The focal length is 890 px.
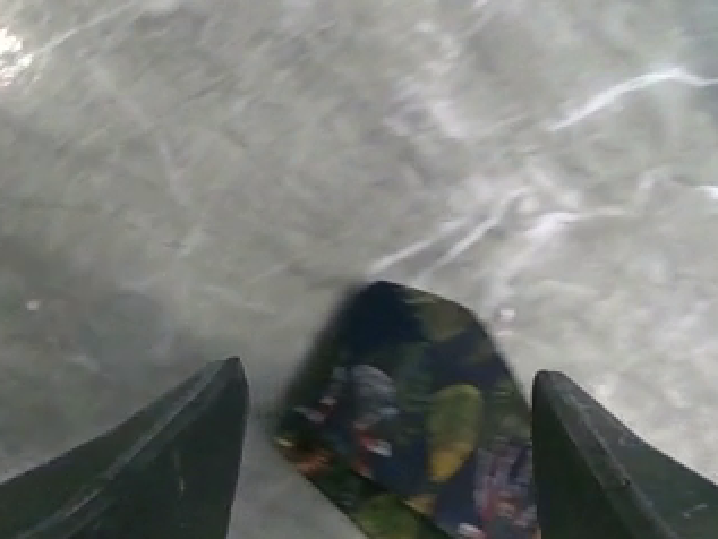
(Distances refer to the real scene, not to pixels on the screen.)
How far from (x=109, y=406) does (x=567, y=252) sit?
111mm

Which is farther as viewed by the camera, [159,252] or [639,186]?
[639,186]

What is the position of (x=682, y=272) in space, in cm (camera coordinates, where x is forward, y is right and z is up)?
(23.4, 8.8, -0.1)

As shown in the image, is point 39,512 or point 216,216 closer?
point 39,512

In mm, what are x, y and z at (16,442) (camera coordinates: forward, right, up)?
(156, -59, -30)

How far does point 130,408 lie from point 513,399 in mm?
78

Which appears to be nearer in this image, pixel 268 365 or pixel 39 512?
pixel 39 512

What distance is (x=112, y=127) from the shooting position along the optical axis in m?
0.155

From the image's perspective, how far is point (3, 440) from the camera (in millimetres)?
155

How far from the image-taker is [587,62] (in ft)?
0.672

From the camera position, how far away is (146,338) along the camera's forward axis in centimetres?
16.4

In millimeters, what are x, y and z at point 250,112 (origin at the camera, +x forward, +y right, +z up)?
(167, -20, 29)

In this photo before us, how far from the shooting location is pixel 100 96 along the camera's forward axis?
0.502 feet

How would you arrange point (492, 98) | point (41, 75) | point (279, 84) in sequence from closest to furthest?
point (41, 75), point (279, 84), point (492, 98)

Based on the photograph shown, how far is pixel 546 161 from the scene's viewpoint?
20.4cm

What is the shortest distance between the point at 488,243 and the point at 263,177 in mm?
57

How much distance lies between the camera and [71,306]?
0.514 feet

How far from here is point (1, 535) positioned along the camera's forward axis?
0.261 feet

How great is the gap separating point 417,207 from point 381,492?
0.203 feet

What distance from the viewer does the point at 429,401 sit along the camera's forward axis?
0.574 ft

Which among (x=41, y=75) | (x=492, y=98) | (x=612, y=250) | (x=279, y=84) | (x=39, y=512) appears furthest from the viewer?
(x=612, y=250)

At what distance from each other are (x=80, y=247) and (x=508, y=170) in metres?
0.094

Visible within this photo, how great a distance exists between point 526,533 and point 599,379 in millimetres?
51
